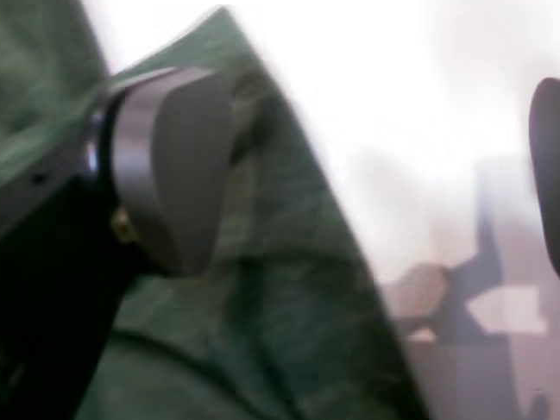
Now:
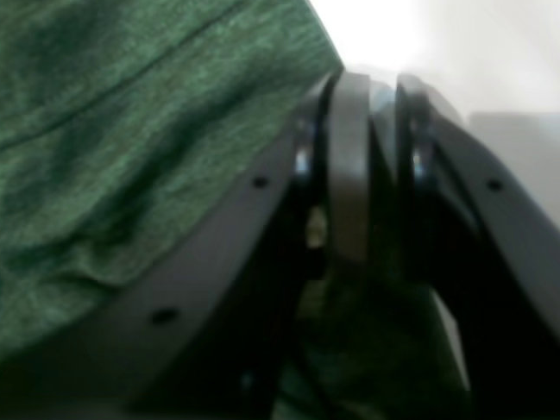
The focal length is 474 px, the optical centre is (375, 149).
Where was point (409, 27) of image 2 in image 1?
[372, 109]
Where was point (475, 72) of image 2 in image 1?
[426, 144]
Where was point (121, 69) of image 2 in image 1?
hidden
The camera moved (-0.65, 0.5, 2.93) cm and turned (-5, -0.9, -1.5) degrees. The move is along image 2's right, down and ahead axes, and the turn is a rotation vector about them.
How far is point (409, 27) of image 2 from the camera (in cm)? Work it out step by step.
In image 1: (372, 109)
Lens distortion: small
Without the rotation = (372, 109) rotated by (5, 0.9, 1.5) degrees = (381, 67)
Shift in y = 67 - 27 = 40 px
Pixels from centre = 67 - 149 = -82 px
Depth = (focal length × move down - pixels from centre × move ahead) / shift = (474 × 0.5 - (-82) × 2.93) / 40 = (237 - (-240.26)) / 40 = 477.26 / 40 = 11.9 cm
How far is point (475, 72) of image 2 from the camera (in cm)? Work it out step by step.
In image 1: (426, 144)
Lens distortion: small
Without the rotation = (426, 144) rotated by (5, 0.9, 1.5) degrees = (434, 104)
Shift in x = 434 - 475 = -41 px
Pixels from centre = 434 - 375 = 59 px
Depth = (focal length × move right - pixels from centre × move ahead) / shift = (474 × (-0.65) - 59 × 2.93) / (-41) = (-308.1 - 172.87) / (-41) = -480.97 / (-41) = 11.7 cm
